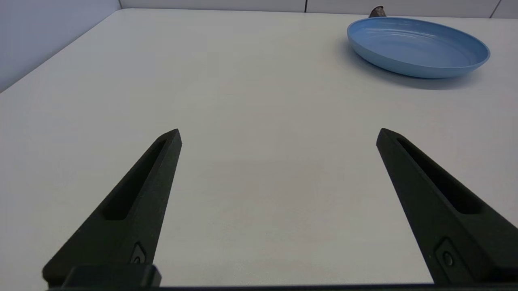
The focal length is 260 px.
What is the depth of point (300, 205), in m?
0.197
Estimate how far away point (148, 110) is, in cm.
28.4
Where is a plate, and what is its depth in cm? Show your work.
Pixel: (417, 70)
Endpoints: (347, 27), (478, 67)
Apparent size = √((478 − 347)² + (67 − 27)²) = 137 px
True size ≈ 18.8 cm
Distance = focal length × true size / apparent size = 260 × 18.8 / 137 = 35.7 cm
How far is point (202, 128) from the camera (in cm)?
26.2
